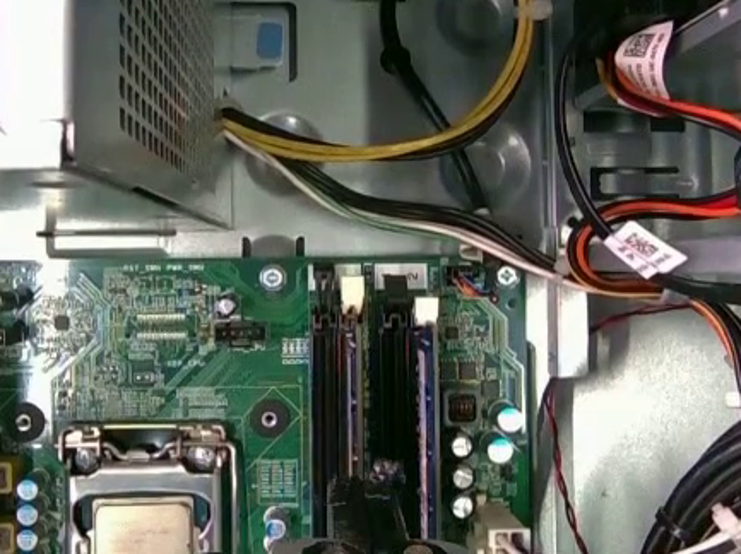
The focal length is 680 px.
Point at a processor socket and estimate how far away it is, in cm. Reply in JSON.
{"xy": [154, 488], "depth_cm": 20.3}
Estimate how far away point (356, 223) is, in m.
0.221
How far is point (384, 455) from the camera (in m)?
0.202
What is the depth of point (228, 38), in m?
0.211
